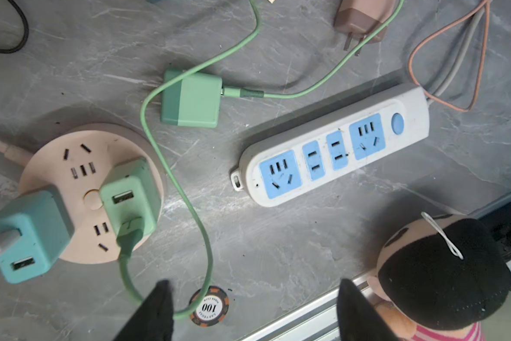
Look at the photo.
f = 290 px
In a depth map coloured red for near and blue for far, would the white power strip be bluer than the teal plug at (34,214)? Answer in JSON.
Answer:
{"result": "yes"}
Slicing the image top to bottom at a point between the teal plug and the white power strip, would the white power strip be in the right or left half? Answer in JSON.
Answer:
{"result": "right"}
Suppose someone at the camera is told the teal plug is rightward of the white power strip. Were they told the truth? Answer in JSON.
Answer:
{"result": "no"}
If the gripper traveled in a straight line from the camera to each object, which trip would be shorter, the teal plug or the white power strip? Answer in JSON.
Answer:
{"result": "the teal plug"}
